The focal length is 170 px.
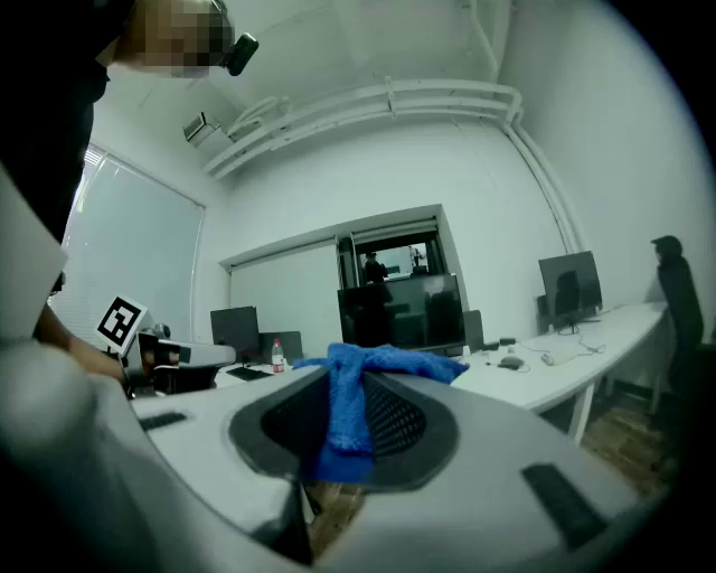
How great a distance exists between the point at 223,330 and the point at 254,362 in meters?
0.369

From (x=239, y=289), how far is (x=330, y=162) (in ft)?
5.107

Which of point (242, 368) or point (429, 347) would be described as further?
point (242, 368)

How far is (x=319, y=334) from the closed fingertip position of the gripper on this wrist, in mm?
1275

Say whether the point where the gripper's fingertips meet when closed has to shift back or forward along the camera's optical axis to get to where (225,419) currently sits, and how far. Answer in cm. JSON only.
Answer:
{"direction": "back", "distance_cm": 6.5}

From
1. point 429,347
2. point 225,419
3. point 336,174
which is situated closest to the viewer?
point 225,419

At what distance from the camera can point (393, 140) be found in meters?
1.294

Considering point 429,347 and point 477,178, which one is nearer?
point 429,347

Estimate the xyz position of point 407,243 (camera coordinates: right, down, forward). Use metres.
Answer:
(0.499, -0.352, 1.418)

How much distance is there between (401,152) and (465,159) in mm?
573

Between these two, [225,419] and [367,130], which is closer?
[225,419]

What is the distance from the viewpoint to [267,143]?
128.3 centimetres

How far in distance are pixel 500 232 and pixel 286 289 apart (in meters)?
1.759

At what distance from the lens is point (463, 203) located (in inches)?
41.16

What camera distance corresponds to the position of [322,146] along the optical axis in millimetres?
1486

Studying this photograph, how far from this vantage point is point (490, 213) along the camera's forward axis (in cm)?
98.6

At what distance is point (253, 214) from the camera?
1.526 meters

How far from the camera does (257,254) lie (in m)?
1.539

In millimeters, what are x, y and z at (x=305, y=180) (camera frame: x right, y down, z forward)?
(-424, -972, 1428)

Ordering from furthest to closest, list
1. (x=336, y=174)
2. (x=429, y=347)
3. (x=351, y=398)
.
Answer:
(x=336, y=174) > (x=429, y=347) > (x=351, y=398)

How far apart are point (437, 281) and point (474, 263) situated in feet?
1.457

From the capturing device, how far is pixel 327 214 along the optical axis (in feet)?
4.237

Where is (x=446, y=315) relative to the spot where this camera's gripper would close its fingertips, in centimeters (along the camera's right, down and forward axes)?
(47.6, 10.1, 64.6)

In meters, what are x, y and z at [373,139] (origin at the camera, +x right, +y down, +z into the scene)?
(0.218, -1.411, 1.352)

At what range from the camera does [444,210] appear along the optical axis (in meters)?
1.070

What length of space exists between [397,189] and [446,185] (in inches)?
15.43

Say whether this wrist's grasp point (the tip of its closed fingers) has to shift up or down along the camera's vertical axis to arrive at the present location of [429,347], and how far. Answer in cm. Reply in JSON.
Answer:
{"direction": "down", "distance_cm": 26.0}
